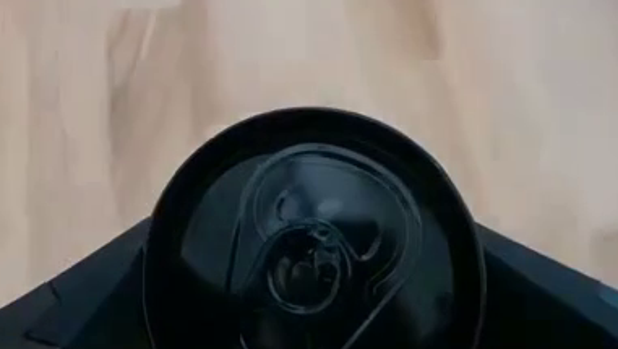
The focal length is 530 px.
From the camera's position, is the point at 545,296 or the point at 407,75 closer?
the point at 545,296

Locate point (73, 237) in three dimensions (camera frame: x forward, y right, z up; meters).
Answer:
(0.259, -0.120, -0.032)

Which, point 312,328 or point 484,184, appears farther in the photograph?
point 484,184

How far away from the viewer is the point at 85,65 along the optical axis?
0.285m

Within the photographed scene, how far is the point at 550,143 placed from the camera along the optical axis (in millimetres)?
278

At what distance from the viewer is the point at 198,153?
0.087m

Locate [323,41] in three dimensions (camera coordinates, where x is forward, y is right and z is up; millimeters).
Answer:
(291, 8, 74)

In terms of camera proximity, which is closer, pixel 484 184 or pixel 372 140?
pixel 372 140

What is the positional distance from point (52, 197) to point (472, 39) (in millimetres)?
242

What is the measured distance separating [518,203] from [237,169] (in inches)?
8.50

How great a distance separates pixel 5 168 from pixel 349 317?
25.3 centimetres

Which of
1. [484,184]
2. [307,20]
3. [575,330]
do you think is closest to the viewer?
[575,330]

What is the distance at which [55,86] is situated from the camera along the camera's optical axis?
0.922 feet

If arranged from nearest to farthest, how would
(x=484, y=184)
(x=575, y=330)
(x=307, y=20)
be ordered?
(x=575, y=330)
(x=484, y=184)
(x=307, y=20)

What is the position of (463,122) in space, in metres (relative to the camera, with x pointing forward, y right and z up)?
(0.280, 0.080, 0.027)

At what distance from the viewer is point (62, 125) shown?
275 millimetres

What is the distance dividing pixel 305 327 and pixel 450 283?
0.078 ft

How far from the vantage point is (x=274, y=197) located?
8.6 centimetres

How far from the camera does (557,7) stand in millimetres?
299

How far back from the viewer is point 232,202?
0.086 m

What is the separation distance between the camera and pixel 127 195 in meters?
0.266

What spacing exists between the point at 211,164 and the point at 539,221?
8.77 inches

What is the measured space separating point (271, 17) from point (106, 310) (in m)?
0.251
